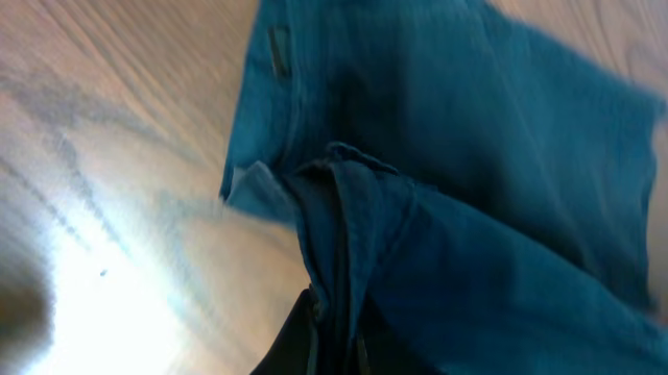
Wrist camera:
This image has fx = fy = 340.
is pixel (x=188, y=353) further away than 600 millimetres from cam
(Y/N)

N

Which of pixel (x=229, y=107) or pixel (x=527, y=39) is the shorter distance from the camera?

pixel (x=229, y=107)

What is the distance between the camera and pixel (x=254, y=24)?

roughly 240 millimetres

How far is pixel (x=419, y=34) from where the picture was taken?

roughly 287 millimetres

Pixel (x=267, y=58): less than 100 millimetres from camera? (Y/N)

N

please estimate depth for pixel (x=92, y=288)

roughly 212 millimetres

